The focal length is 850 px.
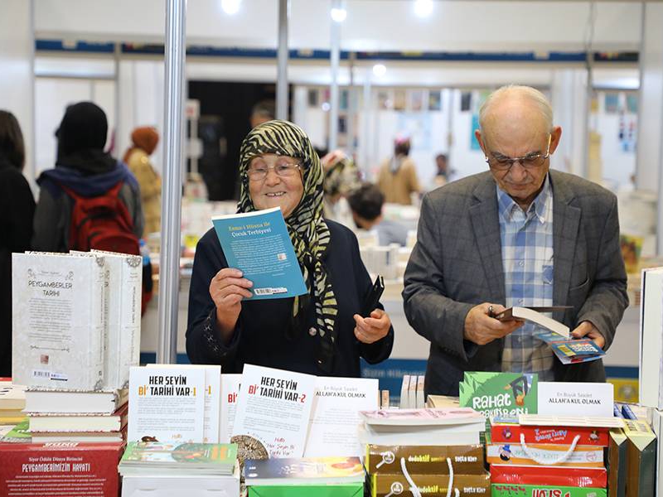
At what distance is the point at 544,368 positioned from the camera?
2.35 meters

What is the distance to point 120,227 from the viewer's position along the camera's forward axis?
160 inches

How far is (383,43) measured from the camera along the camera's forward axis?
7366 millimetres

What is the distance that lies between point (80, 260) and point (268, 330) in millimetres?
542

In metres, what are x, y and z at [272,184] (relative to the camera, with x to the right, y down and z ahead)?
(-0.14, -0.16, 2.08)

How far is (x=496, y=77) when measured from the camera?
35.0 ft

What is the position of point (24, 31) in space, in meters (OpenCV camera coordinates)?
(-2.46, -1.74, 6.86)

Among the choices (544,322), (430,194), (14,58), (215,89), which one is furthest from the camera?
(215,89)

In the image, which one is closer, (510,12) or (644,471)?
(644,471)

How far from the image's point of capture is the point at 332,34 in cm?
639

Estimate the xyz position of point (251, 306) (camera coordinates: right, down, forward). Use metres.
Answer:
(-0.20, 0.15, 2.16)

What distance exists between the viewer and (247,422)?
6.05ft

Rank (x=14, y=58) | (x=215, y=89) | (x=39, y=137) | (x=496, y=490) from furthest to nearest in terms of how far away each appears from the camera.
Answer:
(x=215, y=89) > (x=39, y=137) > (x=14, y=58) > (x=496, y=490)

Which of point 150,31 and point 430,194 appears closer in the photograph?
point 430,194

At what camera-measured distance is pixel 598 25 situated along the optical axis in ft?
25.7

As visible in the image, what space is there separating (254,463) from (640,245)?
3.82 m

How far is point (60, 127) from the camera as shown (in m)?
4.06

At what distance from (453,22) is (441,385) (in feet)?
19.4

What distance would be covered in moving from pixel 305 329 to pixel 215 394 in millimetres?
375

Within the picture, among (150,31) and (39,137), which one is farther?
(39,137)

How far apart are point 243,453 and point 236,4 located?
4166mm

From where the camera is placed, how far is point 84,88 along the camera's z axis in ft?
39.3

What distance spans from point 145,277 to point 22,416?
6.95ft
